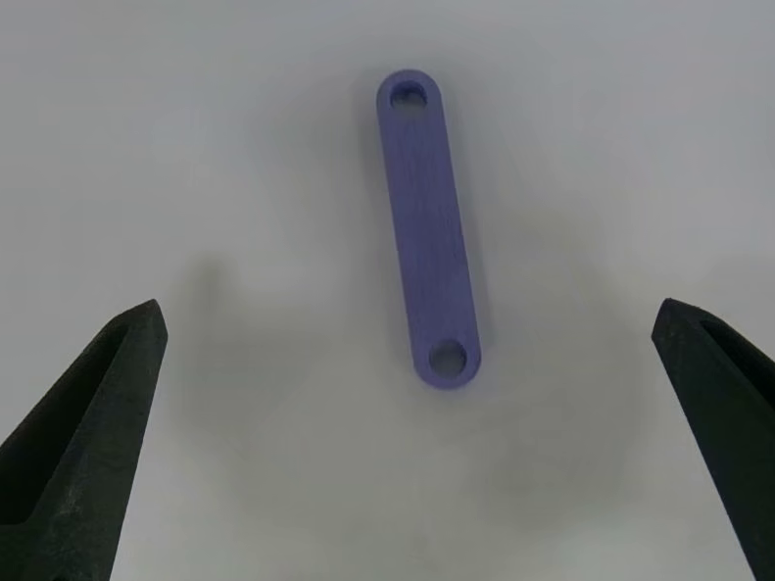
Width of the purple strip please. Use inches. Number only.
=> 0.7
Looking at this photo, what's the depth of the purple strip (inches)? Number only.
=> 6.6
How long is it, the purple strip (inches)? Number only.
=> 3.4
